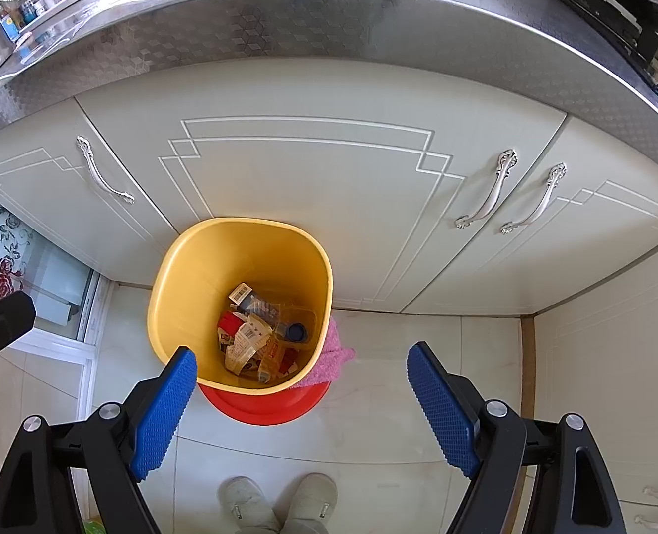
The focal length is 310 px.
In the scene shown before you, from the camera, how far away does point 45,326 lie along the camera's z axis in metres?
0.610

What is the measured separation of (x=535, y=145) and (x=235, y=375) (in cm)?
51.0

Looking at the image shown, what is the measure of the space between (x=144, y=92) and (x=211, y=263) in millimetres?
301

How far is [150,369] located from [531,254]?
0.972 meters

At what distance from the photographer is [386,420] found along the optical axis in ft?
2.413

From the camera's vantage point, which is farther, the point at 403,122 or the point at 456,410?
the point at 403,122

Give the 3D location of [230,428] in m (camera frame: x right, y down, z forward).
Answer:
(-0.258, 0.440, 0.715)

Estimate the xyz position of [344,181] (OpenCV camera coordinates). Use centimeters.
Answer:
(1.6, -8.6, 30.0)

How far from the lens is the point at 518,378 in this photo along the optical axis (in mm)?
772

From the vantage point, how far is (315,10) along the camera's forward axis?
0.122 metres

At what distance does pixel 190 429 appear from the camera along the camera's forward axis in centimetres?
70.6

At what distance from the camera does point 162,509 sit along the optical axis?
1.962ft

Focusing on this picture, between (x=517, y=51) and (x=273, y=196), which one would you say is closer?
(x=517, y=51)

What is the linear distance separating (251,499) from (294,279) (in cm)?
62.6

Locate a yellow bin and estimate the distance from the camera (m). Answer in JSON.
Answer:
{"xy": [185, 297], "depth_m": 0.412}

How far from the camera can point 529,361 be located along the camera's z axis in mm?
752

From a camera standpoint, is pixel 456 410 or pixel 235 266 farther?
pixel 235 266

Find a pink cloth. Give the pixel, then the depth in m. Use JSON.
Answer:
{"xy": [335, 350], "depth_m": 0.566}

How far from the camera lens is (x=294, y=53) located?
0.152m
